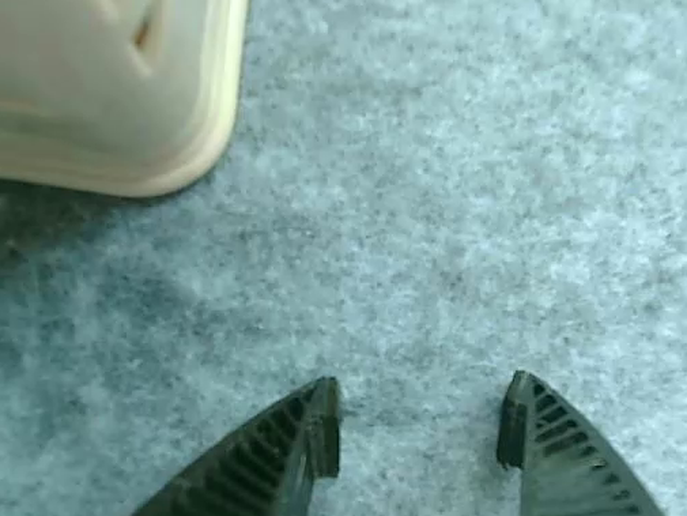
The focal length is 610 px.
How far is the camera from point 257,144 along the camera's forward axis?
14.4 centimetres

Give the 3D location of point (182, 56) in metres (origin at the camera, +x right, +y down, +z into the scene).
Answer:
(-0.030, -0.038, 0.121)

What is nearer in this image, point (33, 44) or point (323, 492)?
point (33, 44)

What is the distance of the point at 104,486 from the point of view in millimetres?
140

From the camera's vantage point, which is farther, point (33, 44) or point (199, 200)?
point (199, 200)

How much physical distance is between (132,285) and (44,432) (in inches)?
1.48

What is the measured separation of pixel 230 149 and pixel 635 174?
95mm

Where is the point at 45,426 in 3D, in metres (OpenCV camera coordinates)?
(-0.066, 0.038, 0.141)

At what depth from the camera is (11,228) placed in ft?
0.47

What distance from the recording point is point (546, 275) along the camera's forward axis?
0.14m

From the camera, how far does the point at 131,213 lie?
0.14m

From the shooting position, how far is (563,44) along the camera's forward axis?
14.4 cm

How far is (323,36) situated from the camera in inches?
5.73

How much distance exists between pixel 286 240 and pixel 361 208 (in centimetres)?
1.9

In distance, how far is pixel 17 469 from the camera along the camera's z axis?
141 millimetres

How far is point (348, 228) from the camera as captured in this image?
14.2 cm

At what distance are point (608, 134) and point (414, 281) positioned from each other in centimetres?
5.8

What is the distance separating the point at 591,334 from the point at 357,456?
6.1 cm

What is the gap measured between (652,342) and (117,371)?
0.12 m

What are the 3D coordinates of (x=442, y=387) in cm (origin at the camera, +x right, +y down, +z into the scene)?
(2.3, 3.0, 13.9)
